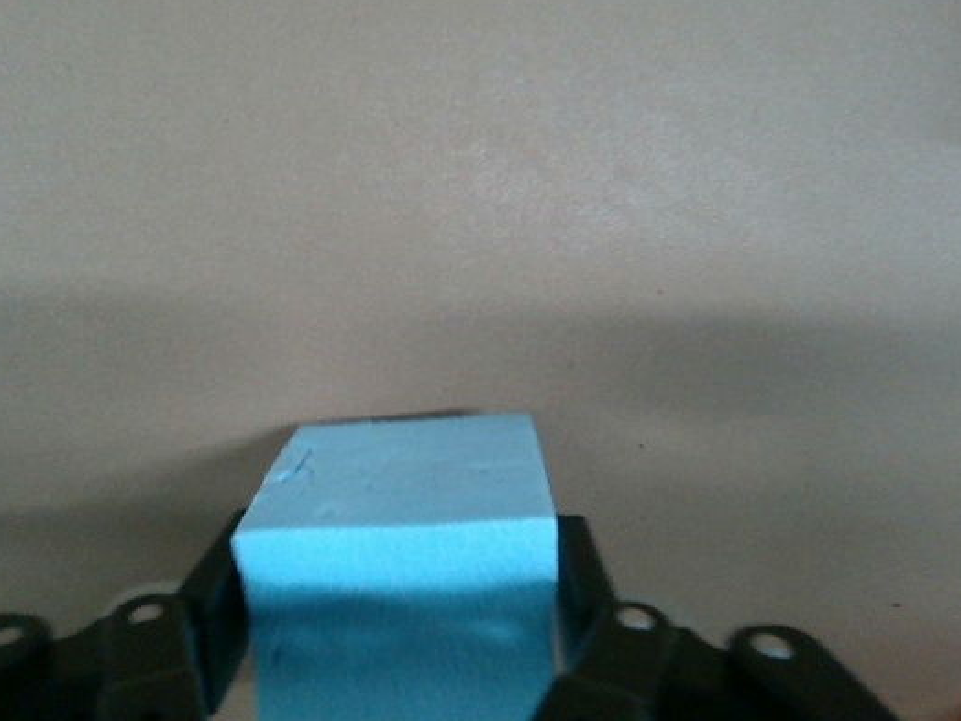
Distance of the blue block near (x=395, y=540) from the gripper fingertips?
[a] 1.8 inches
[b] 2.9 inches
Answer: a
